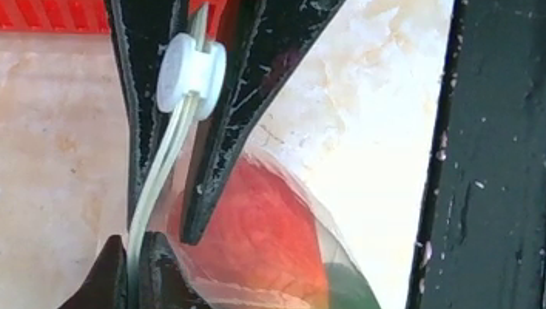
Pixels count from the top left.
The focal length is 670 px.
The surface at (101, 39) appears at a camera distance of 409 millimetres.
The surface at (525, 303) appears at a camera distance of 385 millimetres.
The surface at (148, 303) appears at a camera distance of 103 millimetres.
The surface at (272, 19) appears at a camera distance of 133 millimetres.
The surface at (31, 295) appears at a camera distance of 358 millimetres.
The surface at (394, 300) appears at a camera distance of 382 millimetres.
